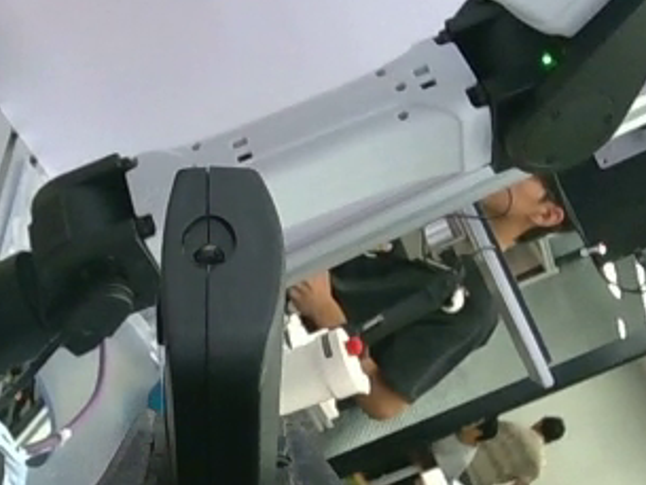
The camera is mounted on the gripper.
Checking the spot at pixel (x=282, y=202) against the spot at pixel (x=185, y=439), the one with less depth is the spot at pixel (x=185, y=439).
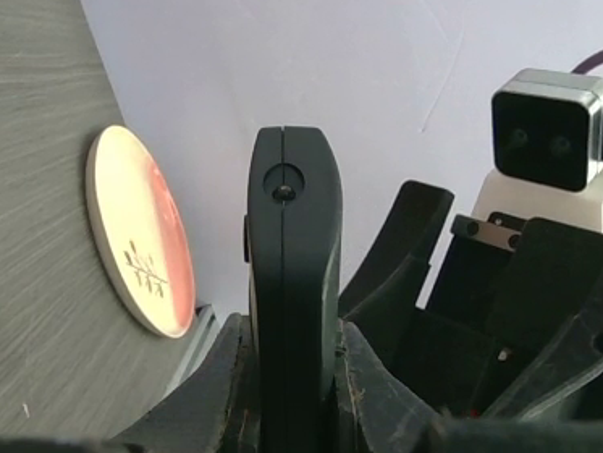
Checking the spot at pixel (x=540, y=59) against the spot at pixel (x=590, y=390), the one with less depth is the spot at pixel (x=590, y=390).
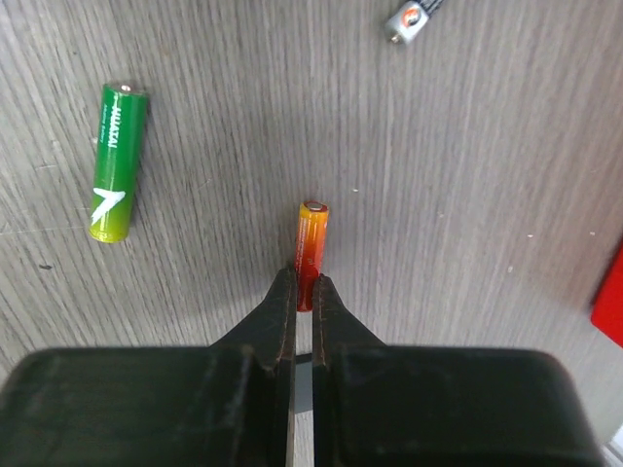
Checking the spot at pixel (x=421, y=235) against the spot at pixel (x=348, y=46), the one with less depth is the spot at pixel (x=348, y=46).
